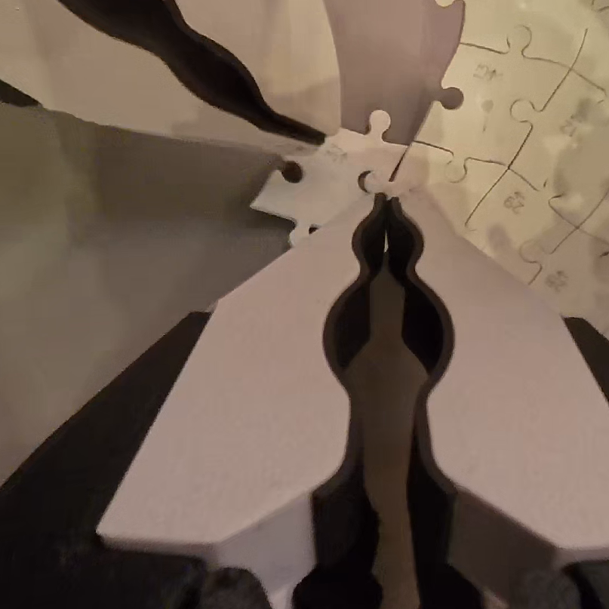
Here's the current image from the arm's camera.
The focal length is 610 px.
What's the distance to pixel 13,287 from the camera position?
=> 155 mm.
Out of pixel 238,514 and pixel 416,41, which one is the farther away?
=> Pixel 416,41.
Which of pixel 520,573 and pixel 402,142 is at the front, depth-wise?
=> Pixel 520,573.
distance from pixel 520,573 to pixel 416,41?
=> 135 mm.
